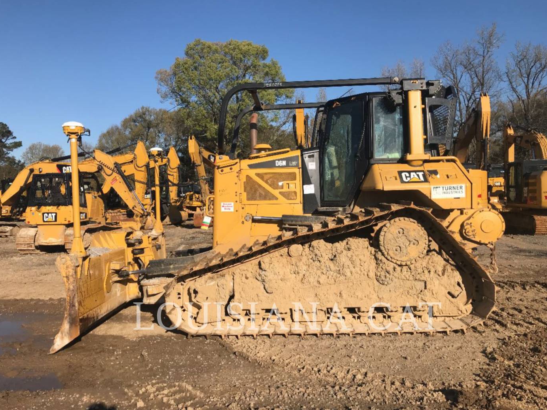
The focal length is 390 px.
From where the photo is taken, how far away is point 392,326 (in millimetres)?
4494

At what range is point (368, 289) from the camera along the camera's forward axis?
14.9 ft

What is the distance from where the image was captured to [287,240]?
4314mm

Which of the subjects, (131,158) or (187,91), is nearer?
(131,158)

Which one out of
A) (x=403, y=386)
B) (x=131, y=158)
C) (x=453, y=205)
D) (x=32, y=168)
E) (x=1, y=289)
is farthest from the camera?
(x=131, y=158)

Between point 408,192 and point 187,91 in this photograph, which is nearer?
point 408,192

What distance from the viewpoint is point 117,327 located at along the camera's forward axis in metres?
5.11

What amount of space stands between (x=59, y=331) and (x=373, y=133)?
4281 mm

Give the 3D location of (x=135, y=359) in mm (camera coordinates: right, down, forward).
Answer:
(-1470, 1648, 4185)

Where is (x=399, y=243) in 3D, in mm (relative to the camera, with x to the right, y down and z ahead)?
(1404, 426, 4356)

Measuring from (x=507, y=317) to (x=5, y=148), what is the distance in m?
52.1

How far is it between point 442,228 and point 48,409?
4.10 meters

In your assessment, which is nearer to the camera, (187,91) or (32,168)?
(32,168)

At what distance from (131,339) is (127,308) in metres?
1.31

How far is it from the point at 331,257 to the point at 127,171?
40.3ft

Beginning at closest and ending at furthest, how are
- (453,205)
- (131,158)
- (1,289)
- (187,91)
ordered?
(453,205) → (1,289) → (131,158) → (187,91)

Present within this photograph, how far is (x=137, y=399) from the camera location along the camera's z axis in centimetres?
340

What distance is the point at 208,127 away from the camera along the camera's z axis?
2504 centimetres

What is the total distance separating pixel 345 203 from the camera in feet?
15.9

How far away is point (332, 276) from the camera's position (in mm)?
4555

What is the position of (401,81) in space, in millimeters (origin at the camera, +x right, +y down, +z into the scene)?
(1502, -1446, 4580)

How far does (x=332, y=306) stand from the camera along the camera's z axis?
15.0ft

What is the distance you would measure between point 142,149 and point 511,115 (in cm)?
2634
